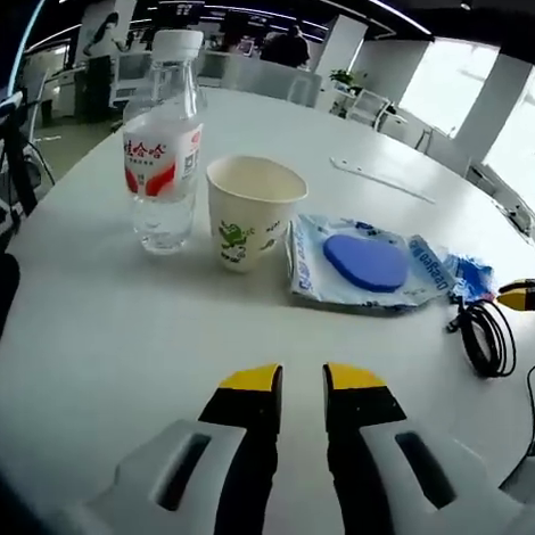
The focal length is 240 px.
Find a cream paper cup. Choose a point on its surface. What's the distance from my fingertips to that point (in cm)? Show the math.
Where the fingertips would meet: pixel (298, 352), depth ≈ 12.4 cm
Cream paper cup: pixel (252, 211), depth ≈ 15.0 cm
Ahead = object depth − fingertip depth = 15.0 − 12.4 = 2.6 cm
Right of the fingertips ≈ -3.0 cm
Down from the fingertips ≈ -8.1 cm
Total distance = √(ahead² + right² + down²) = √(2.6² + (-3.0)² + (-8.1)²) = 9.0 cm
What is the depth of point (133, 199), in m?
0.141
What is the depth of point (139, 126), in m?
0.103
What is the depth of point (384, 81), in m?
3.968
